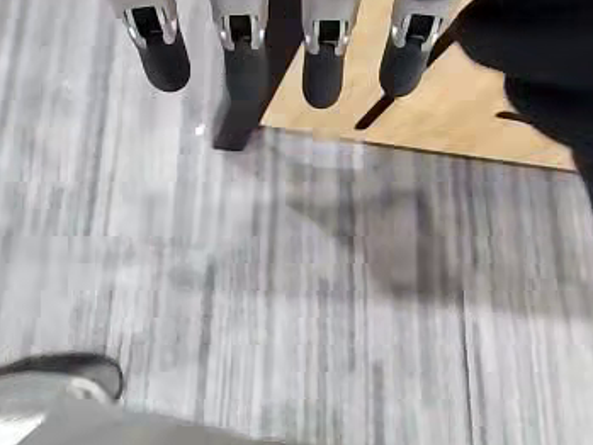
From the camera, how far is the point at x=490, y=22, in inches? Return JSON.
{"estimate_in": 3.9}
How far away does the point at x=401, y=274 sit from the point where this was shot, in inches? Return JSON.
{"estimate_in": 26.0}
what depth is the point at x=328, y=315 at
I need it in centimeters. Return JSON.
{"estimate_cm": 62.3}
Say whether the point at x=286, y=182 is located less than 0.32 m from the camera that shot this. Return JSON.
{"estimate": false}
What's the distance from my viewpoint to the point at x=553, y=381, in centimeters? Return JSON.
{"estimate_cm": 69.1}
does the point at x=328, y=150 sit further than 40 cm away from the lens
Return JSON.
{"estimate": true}
